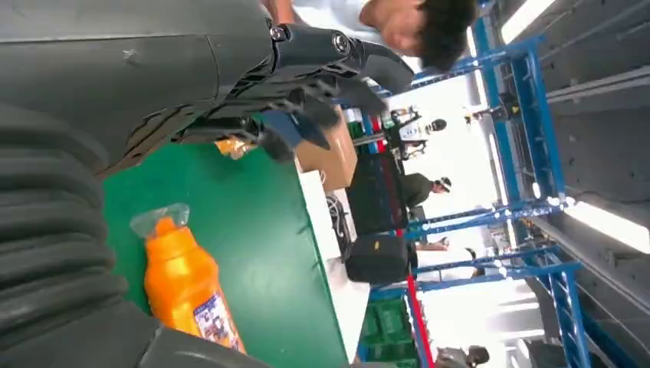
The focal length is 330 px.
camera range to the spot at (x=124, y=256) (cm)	36.4
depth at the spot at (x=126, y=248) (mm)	368
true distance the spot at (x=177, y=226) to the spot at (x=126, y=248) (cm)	5.8
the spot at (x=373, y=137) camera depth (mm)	2397
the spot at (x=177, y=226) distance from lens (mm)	396
